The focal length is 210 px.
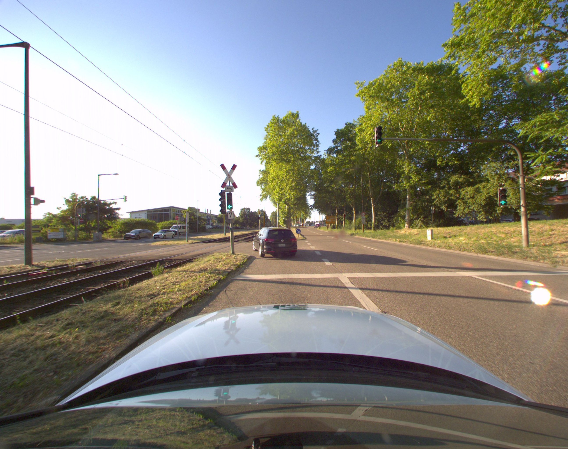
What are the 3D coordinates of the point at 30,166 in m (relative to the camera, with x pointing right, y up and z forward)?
(-11.55, 2.48, 9.52)

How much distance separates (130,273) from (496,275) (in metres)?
12.2

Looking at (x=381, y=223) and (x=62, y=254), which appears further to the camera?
(x=381, y=223)

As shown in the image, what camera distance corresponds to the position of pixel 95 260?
10.8m

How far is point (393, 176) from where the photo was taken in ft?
142

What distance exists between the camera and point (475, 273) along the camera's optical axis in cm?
646

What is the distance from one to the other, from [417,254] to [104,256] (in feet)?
58.7

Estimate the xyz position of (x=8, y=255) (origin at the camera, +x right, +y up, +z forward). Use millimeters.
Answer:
(-19792, -2286, 15042)

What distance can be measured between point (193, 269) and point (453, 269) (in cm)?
869

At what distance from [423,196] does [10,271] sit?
120 feet

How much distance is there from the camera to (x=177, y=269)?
740 cm

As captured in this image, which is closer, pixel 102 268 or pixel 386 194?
pixel 102 268

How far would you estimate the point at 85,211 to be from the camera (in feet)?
104

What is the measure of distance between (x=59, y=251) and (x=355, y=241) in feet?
81.3

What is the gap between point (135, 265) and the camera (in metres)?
9.57

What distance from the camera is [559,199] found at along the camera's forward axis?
34.2 meters

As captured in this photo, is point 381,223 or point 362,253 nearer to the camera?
point 362,253

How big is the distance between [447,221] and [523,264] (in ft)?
86.2

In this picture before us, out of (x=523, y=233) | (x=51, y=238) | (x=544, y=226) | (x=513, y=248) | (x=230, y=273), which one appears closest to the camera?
(x=230, y=273)

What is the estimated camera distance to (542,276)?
6005 mm

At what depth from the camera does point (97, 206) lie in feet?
107

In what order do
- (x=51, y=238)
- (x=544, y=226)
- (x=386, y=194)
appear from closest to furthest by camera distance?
(x=544, y=226) → (x=51, y=238) → (x=386, y=194)

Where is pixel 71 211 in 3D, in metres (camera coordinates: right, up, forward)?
(-32.45, 1.67, 31.92)
